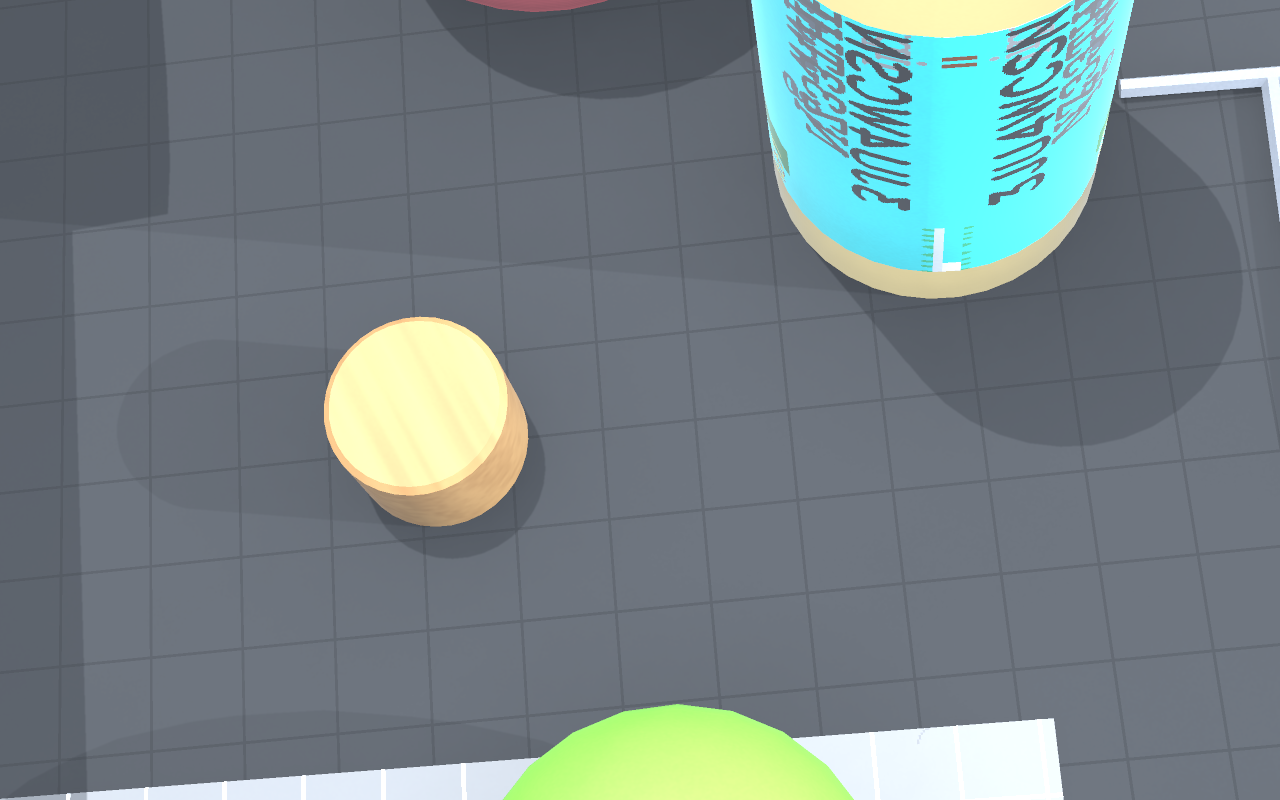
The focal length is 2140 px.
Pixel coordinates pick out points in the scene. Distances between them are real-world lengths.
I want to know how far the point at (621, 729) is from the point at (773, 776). Roughly 2.7 centimeters.
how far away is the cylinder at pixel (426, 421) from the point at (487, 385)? Roughly 1.3 centimeters.
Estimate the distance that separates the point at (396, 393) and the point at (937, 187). Roughly 10.9 centimeters.
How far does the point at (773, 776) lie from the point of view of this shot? Roughly 34.4 centimeters.
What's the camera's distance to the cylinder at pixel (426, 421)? Roughly 40.1 centimeters.
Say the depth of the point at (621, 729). Roughly 35.2 centimeters.
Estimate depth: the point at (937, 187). Roughly 37.1 centimeters.
